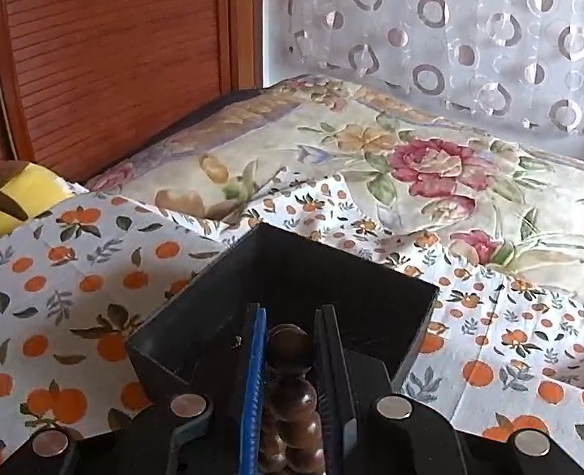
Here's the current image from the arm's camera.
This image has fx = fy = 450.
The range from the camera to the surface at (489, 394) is 24.9 cm.
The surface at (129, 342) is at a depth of 21.7 cm.
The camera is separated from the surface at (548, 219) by 86.4 cm.
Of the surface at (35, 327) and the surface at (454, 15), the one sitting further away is the surface at (454, 15).
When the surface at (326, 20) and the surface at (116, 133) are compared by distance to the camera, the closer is the surface at (116, 133).
